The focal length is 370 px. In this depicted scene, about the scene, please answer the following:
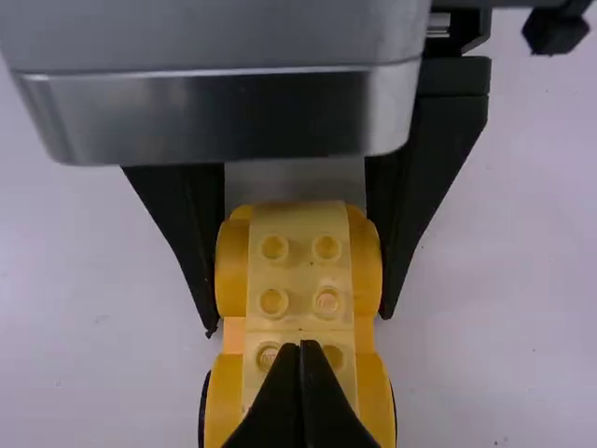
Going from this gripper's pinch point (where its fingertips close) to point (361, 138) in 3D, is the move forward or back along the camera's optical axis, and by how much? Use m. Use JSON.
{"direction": "back", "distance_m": 0.035}

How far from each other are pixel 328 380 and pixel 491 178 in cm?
13.2

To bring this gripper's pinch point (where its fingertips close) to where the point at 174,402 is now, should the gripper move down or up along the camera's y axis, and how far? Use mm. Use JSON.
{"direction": "down", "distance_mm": 28}

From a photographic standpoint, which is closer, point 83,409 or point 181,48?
point 181,48

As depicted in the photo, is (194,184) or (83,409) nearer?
(194,184)

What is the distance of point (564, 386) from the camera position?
0.134 meters

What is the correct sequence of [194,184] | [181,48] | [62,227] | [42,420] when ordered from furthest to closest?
[62,227] > [42,420] > [194,184] > [181,48]

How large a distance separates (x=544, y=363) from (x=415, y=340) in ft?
0.161

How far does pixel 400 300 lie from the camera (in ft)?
0.472

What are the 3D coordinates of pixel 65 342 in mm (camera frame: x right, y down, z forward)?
(-88, 43, 137)

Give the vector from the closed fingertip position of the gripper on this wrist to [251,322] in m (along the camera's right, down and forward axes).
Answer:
(-0.015, -0.008, 0.010)

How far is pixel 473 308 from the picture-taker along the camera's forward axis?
0.143 m

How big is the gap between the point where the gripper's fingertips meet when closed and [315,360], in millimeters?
17

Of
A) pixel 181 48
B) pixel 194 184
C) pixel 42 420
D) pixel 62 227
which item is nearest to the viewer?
pixel 181 48

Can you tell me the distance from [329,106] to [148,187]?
0.059m

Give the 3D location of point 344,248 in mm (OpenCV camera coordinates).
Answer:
(14, 6, 111)

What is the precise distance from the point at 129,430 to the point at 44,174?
113 mm

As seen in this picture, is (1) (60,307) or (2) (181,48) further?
(1) (60,307)

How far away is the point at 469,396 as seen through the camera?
5.24 inches

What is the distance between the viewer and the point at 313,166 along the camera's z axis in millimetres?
161

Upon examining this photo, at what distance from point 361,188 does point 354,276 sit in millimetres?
57

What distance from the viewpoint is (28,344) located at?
0.136 m

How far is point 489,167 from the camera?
0.163m

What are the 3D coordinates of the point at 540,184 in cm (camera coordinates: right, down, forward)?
(10.7, -2.0, 16.1)

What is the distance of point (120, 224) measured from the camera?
152mm

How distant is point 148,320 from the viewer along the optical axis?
140 mm

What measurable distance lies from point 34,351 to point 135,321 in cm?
3.8
